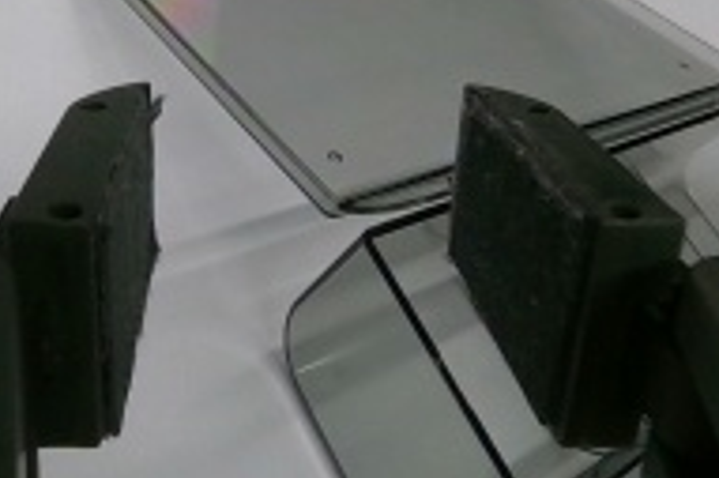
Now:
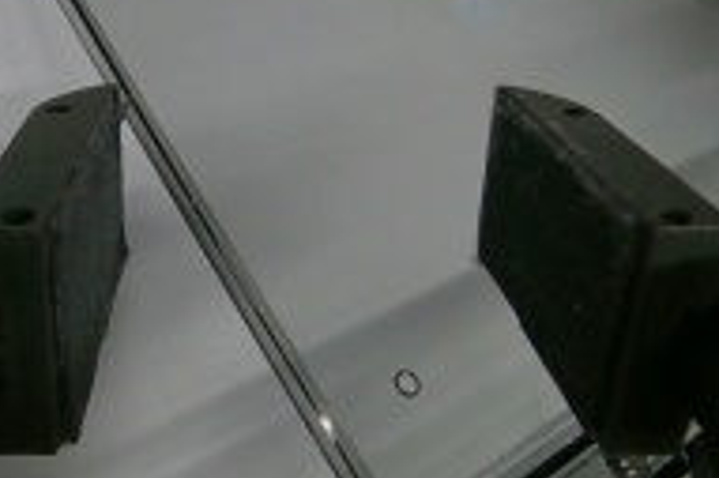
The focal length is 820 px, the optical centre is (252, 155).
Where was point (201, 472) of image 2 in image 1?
[231, 266]
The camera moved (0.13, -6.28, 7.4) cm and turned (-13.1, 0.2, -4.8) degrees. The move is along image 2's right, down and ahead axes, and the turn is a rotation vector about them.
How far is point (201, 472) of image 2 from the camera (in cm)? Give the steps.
In image 1: (231, 266)
Lens distortion: small
Corrected for the turn = (231, 266) rotated by (13.1, -0.2, 4.8) degrees = (227, 76)
Disparity in y = 76 - 472 = -396 px
Pixels from centre = 76 - 155 = -79 px
Depth = (focal length * move down - pixels from centre * move ahead) / disparity = (820 * (-6.28) - (-79) * 7.4) / (-396) = (-5149.6 - (-584.6)) / (-396) = -4565 / (-396) = 11.5 cm
